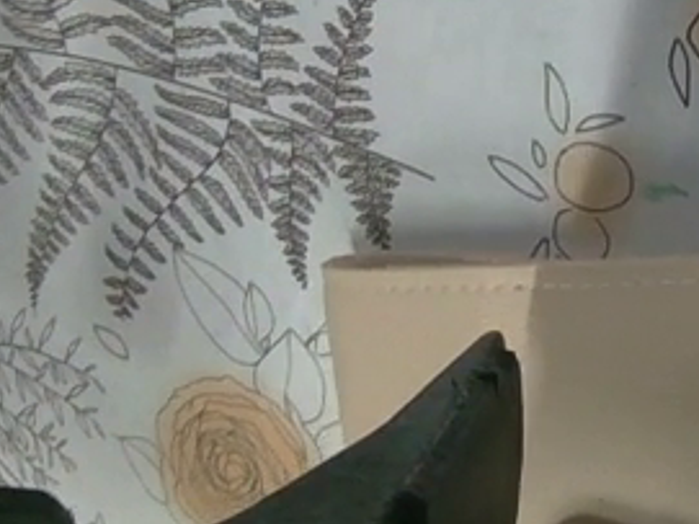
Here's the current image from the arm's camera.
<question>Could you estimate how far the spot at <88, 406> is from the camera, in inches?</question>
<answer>9.6 in</answer>
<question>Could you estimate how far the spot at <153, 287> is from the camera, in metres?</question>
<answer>0.224 m</answer>
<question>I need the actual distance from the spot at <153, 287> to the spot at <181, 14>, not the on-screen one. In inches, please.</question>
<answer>2.1 in</answer>
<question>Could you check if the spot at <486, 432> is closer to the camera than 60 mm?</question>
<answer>no</answer>
